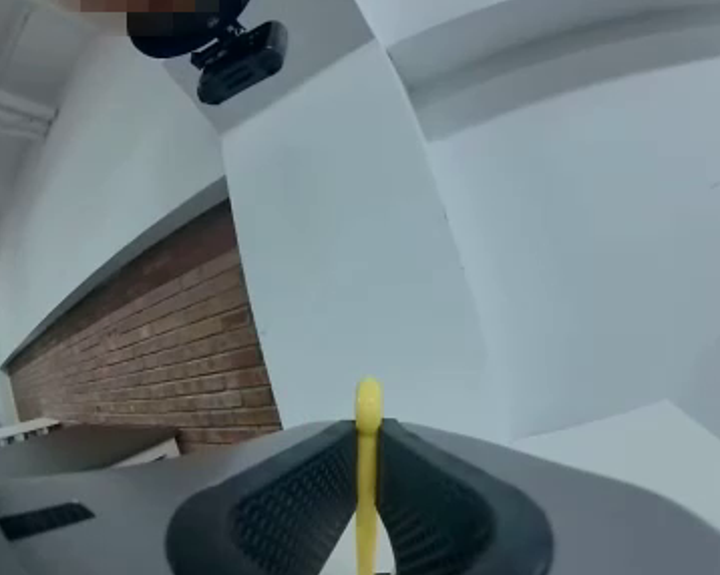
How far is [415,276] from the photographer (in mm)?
436

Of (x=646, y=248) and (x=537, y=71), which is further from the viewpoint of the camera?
(x=537, y=71)

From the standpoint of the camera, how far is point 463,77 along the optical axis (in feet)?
1.773

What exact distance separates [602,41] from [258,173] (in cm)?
77.9

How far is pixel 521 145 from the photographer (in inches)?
19.95

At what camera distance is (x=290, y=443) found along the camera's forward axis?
0.095m

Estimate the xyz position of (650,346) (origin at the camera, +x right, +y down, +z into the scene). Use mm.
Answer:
(536, 119, 426)

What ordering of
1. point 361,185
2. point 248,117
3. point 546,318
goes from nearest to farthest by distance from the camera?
point 361,185 → point 546,318 → point 248,117

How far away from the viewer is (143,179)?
0.793 metres

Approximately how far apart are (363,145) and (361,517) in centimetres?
47.9

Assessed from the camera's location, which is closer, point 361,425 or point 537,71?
point 361,425

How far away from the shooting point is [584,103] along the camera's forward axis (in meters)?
0.449

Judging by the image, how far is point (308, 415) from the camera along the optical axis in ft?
1.713

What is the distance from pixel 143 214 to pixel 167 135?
241 mm

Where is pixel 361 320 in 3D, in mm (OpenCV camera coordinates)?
(1, 52, 474)

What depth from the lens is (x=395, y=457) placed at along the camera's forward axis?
0.097 metres

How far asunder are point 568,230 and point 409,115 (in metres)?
0.353

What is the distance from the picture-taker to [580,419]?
483mm

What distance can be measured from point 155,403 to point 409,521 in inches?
49.94

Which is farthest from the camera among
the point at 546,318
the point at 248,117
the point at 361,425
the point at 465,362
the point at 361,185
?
the point at 248,117

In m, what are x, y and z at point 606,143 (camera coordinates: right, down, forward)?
(0.467, -0.269, 0.440)

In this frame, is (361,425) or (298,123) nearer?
(361,425)

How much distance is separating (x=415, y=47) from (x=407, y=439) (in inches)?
24.55
